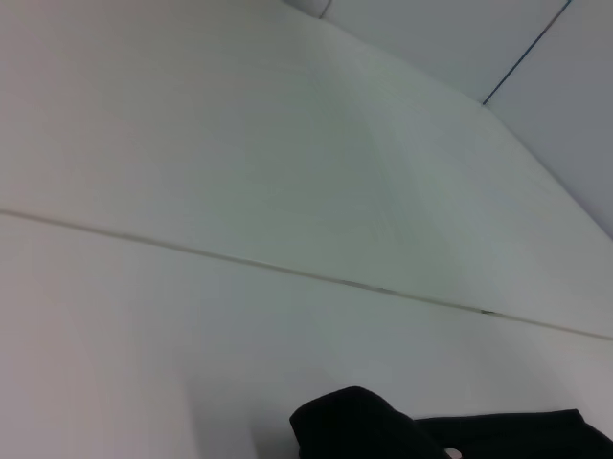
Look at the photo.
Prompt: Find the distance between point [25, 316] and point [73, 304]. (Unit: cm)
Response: They're about 2.0 centimeters apart.

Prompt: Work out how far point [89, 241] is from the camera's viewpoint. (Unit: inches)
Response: It's roughly 10.5 inches from the lens.

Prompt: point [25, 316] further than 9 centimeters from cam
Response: Yes.

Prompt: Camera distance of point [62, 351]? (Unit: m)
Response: The camera is 0.218 meters from point [62, 351].

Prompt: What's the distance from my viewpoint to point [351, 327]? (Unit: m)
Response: The depth is 0.331 meters.

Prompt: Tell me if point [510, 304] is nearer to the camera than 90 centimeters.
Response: Yes.

